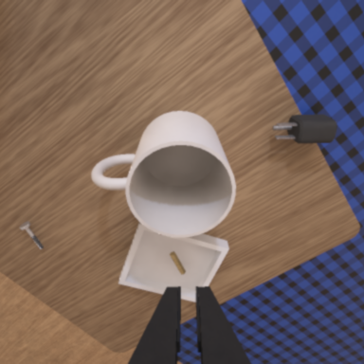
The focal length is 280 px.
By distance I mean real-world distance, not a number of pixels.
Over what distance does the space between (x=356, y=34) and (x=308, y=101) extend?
0.225ft

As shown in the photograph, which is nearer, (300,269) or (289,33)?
(289,33)

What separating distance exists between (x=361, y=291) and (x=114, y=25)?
47.3 cm

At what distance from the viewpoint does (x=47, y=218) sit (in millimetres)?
342

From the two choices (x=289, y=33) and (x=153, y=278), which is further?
(x=153, y=278)

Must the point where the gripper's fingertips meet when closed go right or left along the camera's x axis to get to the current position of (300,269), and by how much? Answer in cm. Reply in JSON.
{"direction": "right", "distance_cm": 16.2}

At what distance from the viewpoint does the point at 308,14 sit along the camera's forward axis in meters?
0.250

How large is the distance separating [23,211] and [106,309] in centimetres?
19.1

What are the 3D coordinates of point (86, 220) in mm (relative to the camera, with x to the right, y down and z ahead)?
(-116, 47, 344)

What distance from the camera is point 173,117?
0.265 metres

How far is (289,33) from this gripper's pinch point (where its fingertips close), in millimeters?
247

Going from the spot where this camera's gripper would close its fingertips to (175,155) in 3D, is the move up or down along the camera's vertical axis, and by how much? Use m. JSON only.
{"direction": "up", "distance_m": 0.078}

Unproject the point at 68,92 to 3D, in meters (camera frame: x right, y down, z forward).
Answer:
(-0.111, -0.088, 0.275)

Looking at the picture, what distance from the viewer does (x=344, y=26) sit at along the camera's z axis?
0.837 ft

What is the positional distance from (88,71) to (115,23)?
5.0cm

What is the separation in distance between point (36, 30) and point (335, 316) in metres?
0.539

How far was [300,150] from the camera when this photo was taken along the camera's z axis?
1.006 feet

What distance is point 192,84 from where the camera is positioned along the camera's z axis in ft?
0.896

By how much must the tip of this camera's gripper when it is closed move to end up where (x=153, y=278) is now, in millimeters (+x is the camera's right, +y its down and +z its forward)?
(-41, 83, 260)

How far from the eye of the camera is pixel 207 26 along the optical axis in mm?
251

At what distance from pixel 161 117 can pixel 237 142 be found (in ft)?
0.282

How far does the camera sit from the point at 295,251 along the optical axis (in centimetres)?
37.2

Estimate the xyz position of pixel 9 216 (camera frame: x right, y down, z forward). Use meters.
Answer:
(-0.207, 0.042, 0.340)

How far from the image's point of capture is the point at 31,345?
185.7 cm
